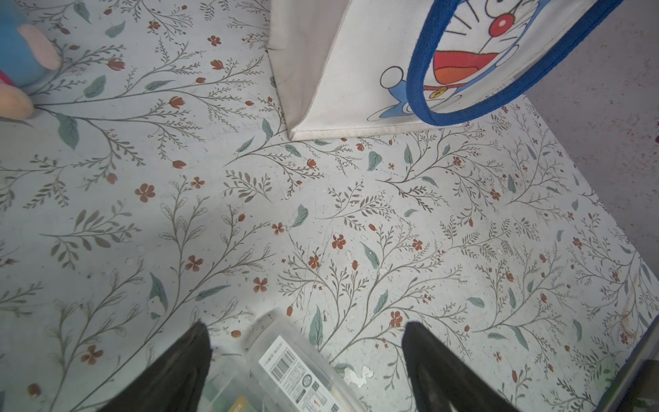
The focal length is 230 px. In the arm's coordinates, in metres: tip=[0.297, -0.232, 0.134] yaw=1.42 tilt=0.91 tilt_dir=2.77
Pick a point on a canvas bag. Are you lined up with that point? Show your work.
Canvas bag: pixel (381, 66)
Spot straight below the gripper: (276, 321)
Error right in the picture ≈ 0.073 m
Error up in the picture ≈ 0.203 m
Picture right, in the arm's axes = (cos(yaw), sin(yaw)) = (cos(1.42), sin(1.42)) = (0.150, 0.989)
Picture up, in the arm's axes = (-sin(yaw), cos(yaw)) = (-0.989, 0.150)
Move = error right * picture right + error up * picture up = 0.073 * (0.150, 0.989) + 0.203 * (-0.989, 0.150) = (-0.190, 0.103) m
New position = tip + move = (0.297, -0.232) + (-0.190, 0.103) = (0.107, -0.129) m
Length of the move = sqrt((-0.190)^2 + 0.103^2) = 0.216 m
Lined up (within 0.02 m)? 0.216 >= 0.02, so no
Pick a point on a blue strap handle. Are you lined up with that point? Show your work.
Blue strap handle: pixel (486, 105)
Spot straight below the gripper: (276, 321)
Error right in the picture ≈ 0.208 m
Error up in the picture ≈ 0.202 m
Picture right, in the arm's axes = (cos(yaw), sin(yaw)) = (cos(1.42), sin(1.42)) = (0.150, 0.989)
Picture up, in the arm's axes = (-sin(yaw), cos(yaw)) = (-0.989, 0.150)
Move = error right * picture right + error up * picture up = 0.208 * (0.150, 0.989) + 0.202 * (-0.989, 0.150) = (-0.169, 0.236) m
New position = tip + move = (0.297, -0.232) + (-0.169, 0.236) = (0.128, 0.004) m
Length of the move = sqrt((-0.169)^2 + 0.236^2) = 0.290 m
Lined up (within 0.02 m)? 0.290 >= 0.02, so no
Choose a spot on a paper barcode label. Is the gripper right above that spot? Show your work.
Paper barcode label: pixel (280, 361)
Spot straight below the gripper: (276, 321)
Error right in the picture ≈ 0.003 m
Error up in the picture ≈ -0.027 m
Picture right, in the arm's axes = (cos(yaw), sin(yaw)) = (cos(1.42), sin(1.42)) = (0.150, 0.989)
Picture up, in the arm's axes = (-sin(yaw), cos(yaw)) = (-0.989, 0.150)
Move = error right * picture right + error up * picture up = 0.003 * (0.150, 0.989) + (-0.027) * (-0.989, 0.150) = (0.027, -0.001) m
New position = tip + move = (0.297, -0.232) + (0.027, -0.001) = (0.324, -0.233) m
Length of the move = sqrt(0.027^2 + (-0.001)^2) = 0.027 m
Lined up (within 0.02 m)? 0.027 >= 0.02, so no
